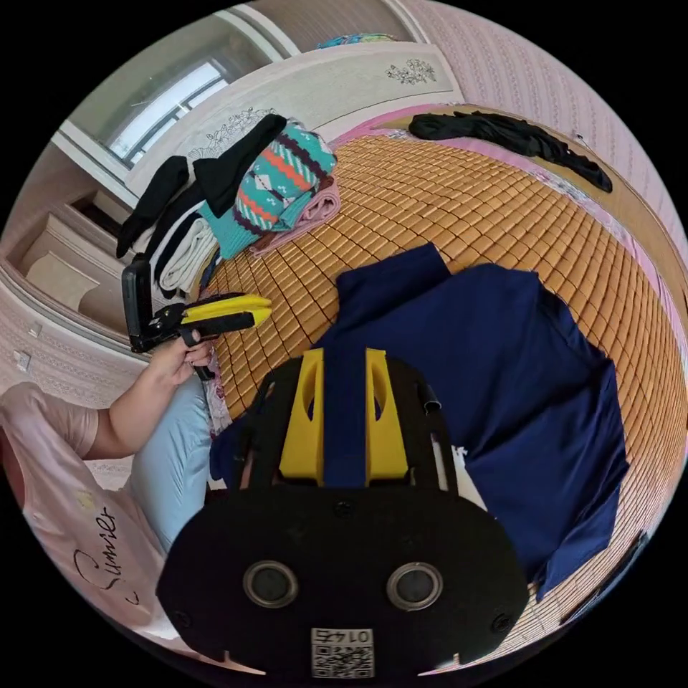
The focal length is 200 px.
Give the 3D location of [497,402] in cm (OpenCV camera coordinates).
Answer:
(15.5, 5.2, 16.9)

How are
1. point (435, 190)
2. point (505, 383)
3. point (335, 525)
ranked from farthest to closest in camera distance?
point (435, 190), point (505, 383), point (335, 525)

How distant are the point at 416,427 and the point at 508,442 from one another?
172 millimetres

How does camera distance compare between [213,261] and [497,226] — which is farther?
[213,261]

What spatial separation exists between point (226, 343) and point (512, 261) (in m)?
0.499

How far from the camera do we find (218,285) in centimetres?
46.4

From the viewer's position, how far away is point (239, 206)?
0.941ft

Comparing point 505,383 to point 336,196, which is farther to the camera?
point 336,196

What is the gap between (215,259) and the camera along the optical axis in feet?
1.582

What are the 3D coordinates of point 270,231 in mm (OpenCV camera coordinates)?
(-153, -245, 350)

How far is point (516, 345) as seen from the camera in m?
0.174

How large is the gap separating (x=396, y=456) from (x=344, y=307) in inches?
8.65

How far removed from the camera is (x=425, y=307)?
0.220 meters

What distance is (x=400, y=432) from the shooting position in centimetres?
7.0

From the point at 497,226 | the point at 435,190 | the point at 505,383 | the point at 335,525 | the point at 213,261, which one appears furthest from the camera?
the point at 213,261

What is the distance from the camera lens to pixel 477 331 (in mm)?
193

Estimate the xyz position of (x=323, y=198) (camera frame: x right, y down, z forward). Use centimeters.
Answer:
(-4.4, -30.0, 32.8)

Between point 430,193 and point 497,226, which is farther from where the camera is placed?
point 430,193

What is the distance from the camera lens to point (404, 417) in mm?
75

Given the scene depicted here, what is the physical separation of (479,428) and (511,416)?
0.038 meters

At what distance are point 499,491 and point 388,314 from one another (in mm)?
233

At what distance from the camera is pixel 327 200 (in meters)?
0.341

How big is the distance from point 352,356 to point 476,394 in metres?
0.144
